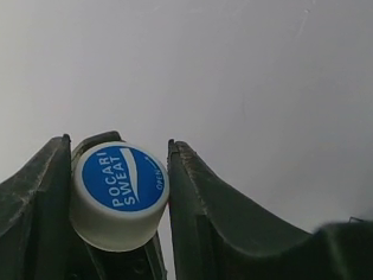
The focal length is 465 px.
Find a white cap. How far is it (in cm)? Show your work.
Location: (121, 192)
Edges: (116, 252), (123, 143)
Size in pixels = √((123 - 116)² + (252 - 143)²) = 109 px
Actual size ≈ 3.2 cm
Distance = focal length · actual size / size in pixels = 465 · 3.2 / 109 = 13.7 cm
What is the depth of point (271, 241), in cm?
7.1
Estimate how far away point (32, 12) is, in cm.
70.8
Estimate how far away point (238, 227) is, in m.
0.079
